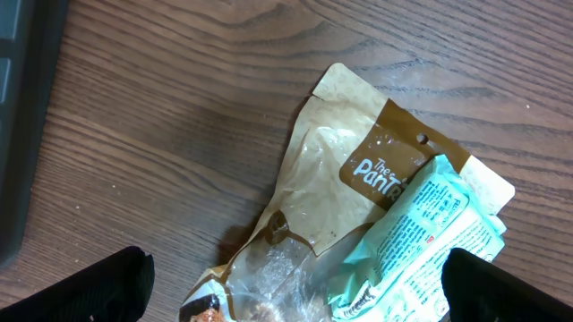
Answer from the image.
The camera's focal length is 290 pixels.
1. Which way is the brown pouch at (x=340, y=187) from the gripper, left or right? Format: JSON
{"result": "right"}
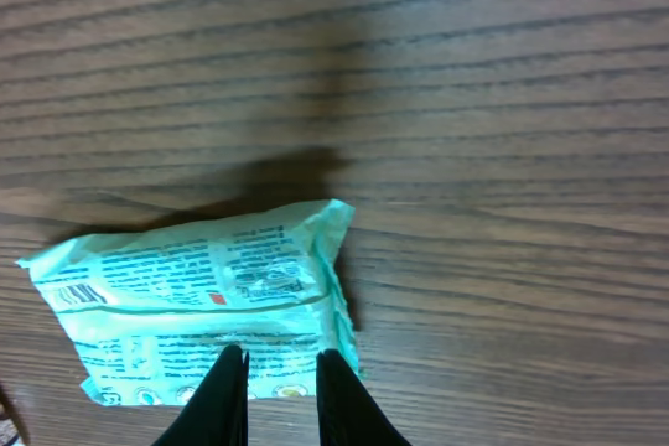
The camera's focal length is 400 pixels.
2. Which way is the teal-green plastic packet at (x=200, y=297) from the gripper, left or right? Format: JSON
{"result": "left"}
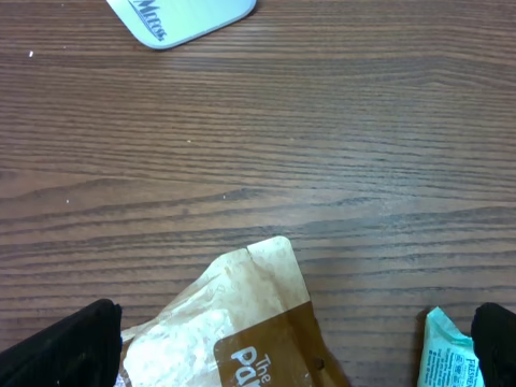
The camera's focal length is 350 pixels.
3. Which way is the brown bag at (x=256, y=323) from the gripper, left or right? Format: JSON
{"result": "left"}
